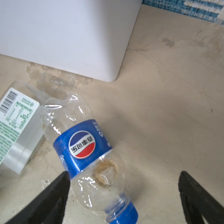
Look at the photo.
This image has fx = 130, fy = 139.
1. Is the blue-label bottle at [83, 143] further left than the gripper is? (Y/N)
Y.
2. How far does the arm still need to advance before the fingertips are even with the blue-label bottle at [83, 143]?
0.041 meters from the fingertips.
